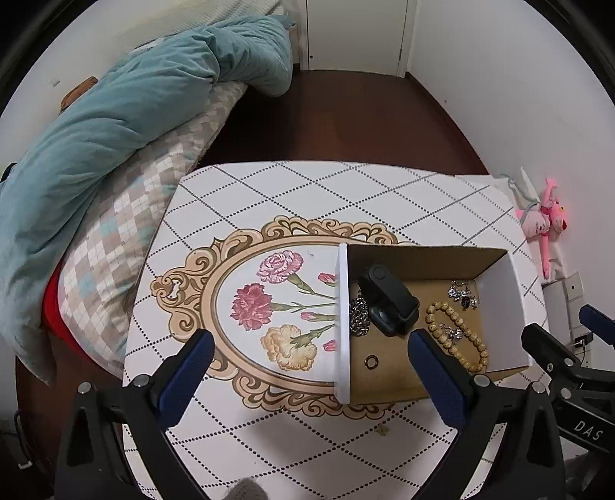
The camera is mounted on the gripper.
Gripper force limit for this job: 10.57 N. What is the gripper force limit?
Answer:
10.57 N
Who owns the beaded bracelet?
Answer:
Can't tell from the photo.
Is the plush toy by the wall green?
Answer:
No, it's pink.
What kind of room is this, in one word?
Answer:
Bedroom
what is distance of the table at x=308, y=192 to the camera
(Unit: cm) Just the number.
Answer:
30.1
